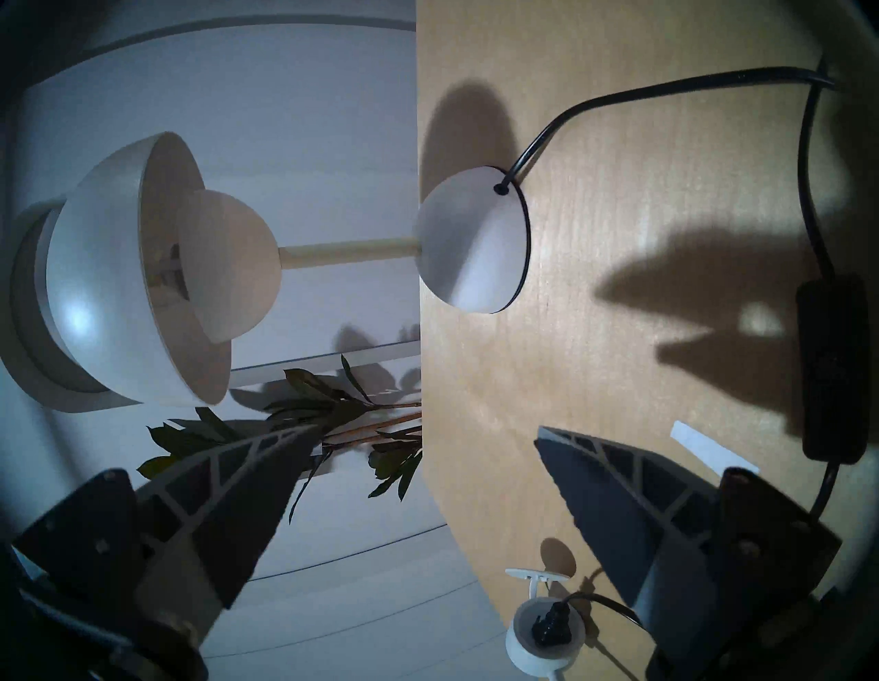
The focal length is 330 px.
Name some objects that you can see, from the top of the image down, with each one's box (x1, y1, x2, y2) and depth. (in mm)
- white table lamp: [13, 132, 529, 406], 127 mm
- white round device: [415, 166, 530, 313], 225 mm
- green leafy plant: [137, 356, 422, 521], 1281 mm
- white paper strip: [671, 421, 759, 475], 128 mm
- black inline cord switch: [532, 601, 572, 648], 201 mm

